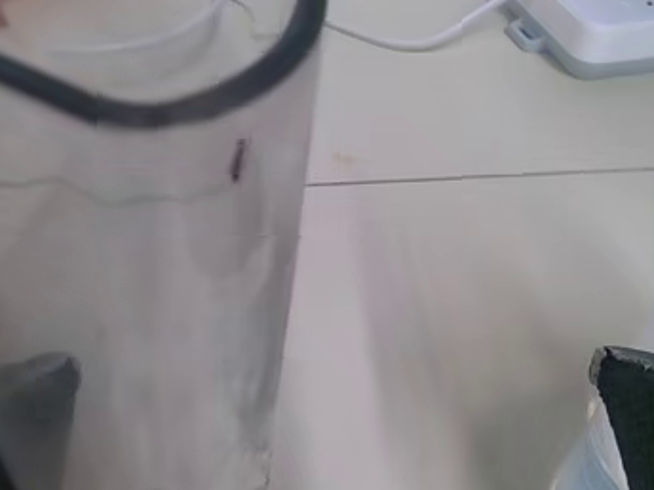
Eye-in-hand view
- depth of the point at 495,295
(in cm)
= 27.1
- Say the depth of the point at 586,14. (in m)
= 0.385
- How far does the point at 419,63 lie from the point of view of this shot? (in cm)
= 38.2
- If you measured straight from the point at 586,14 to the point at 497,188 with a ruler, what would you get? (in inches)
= 4.8
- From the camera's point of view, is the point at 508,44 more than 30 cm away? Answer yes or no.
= yes
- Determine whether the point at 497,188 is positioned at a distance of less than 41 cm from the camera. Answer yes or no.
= yes
